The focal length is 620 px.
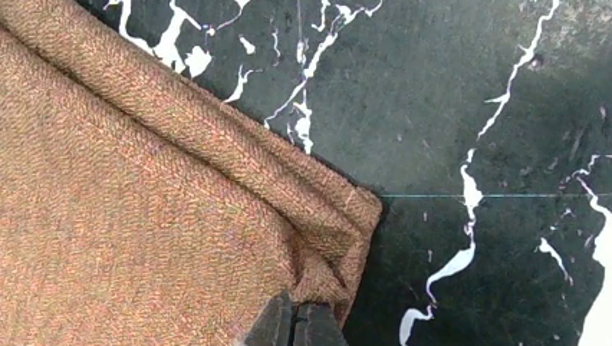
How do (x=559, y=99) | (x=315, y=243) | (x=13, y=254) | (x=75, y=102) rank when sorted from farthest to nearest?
(x=13, y=254) → (x=75, y=102) → (x=315, y=243) → (x=559, y=99)

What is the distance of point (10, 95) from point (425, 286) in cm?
13.1

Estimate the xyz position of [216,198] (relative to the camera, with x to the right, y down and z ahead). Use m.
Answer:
(-0.023, 0.007, 0.161)

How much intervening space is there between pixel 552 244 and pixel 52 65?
5.57 inches

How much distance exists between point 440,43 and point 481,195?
1.36 inches

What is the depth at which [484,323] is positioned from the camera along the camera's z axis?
141 mm

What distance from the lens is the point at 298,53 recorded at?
15.3 centimetres

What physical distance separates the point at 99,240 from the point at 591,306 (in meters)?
0.133

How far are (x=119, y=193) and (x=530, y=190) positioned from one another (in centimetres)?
10.9

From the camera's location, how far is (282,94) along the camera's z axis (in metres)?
0.156

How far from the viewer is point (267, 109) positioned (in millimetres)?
159

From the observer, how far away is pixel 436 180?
0.465 feet

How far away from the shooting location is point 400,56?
0.142 m

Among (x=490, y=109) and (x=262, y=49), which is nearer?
(x=490, y=109)

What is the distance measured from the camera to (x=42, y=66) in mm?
180

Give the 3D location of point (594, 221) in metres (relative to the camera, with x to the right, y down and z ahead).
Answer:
(0.061, 0.010, 0.128)

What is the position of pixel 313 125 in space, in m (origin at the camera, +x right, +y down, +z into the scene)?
(0.002, -0.011, 0.153)

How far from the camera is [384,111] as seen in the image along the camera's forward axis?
0.145 meters

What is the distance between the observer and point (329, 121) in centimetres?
15.2

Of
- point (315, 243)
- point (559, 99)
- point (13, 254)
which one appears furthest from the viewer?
point (13, 254)

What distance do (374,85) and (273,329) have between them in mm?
62

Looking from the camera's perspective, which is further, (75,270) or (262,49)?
(75,270)
